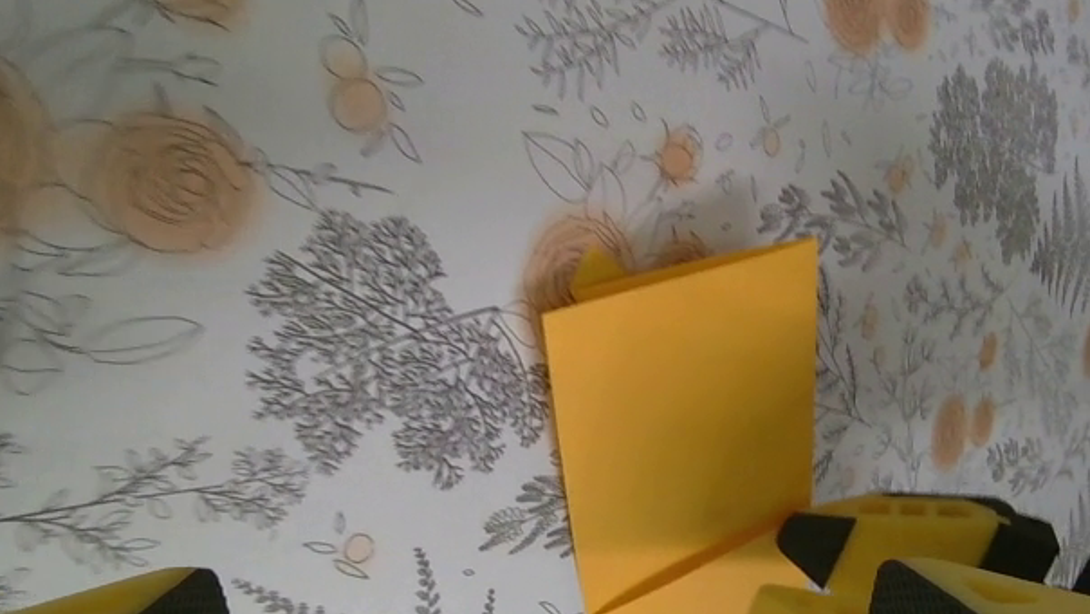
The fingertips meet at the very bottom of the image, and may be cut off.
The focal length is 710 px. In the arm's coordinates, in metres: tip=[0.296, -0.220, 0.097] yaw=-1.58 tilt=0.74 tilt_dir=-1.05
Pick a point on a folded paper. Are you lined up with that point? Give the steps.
Folded paper: pixel (683, 416)
Where the gripper would land, going straight down: (317, 463)
Error right in the picture ~ 0.108 m
Error up in the picture ~ -0.002 m
Picture right, in the arm's axes = (cos(yaw), sin(yaw)) = (cos(-1.58), sin(-1.58)) = (-0.009, -1.000)
Picture up, in the arm's axes = (-sin(yaw), cos(yaw)) = (1.000, -0.009)
Move = error right * picture right + error up * picture up = 0.108 * (-0.009, -1.000) + (-0.002) * (1.000, -0.009) = (-0.003, -0.108) m
Target = tip + move = (0.296, -0.220) + (-0.003, -0.108) = (0.293, -0.328) m
Distance to move = sqrt((-0.003)**2 + (-0.108)**2) = 0.108 m
Lined up (within 0.02 m)? 0.108 >= 0.02, so no
